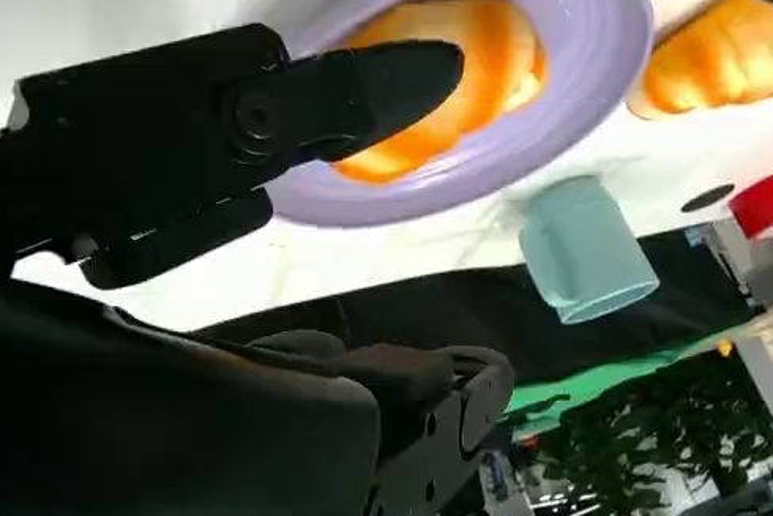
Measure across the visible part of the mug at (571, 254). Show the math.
True size ≈ 8.3 cm
Edge pixels: (532, 277), (626, 225)
Apparent size = √((626 - 532)² + (277 - 225)²) = 107 px
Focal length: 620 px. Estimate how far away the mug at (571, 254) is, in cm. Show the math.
Distance = focal length · true size / apparent size = 620 · 8.3 / 107 = 48.1 cm
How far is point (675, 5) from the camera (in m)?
0.305
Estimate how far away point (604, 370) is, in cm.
100.7
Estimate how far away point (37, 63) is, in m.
0.211
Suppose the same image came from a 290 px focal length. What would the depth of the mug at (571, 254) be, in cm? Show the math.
Distance = focal length · true size / apparent size = 290 · 8.3 / 107 = 22.5 cm
